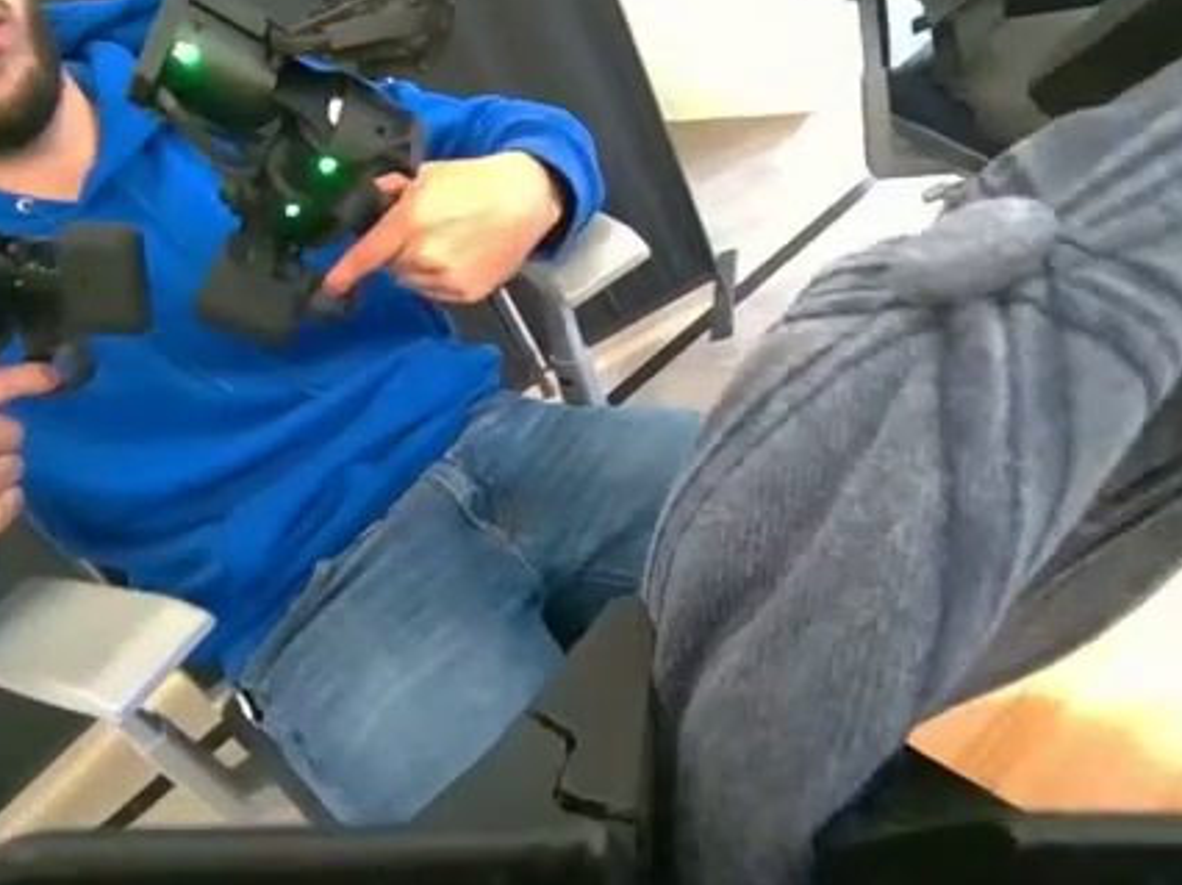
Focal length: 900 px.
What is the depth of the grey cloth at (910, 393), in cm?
8.2
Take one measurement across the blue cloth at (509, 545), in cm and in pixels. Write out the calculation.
True size ≈ 42.5 cm
Edges: (298, 773), (638, 407)
Size in the image = √((638 - 298)² + (773 - 407)²) = 500 px
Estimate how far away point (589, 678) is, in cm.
8.1
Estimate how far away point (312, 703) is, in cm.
72.2
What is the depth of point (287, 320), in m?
0.552
